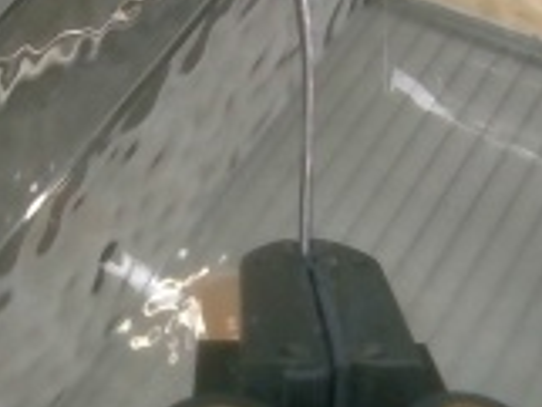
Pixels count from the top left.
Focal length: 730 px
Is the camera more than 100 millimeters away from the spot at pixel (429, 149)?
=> yep
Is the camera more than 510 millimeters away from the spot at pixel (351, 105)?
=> nope
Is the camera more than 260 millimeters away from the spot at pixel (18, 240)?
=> nope
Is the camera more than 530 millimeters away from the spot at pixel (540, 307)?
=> nope
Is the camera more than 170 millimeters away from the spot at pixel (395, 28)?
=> yep
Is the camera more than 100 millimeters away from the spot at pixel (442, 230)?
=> yep
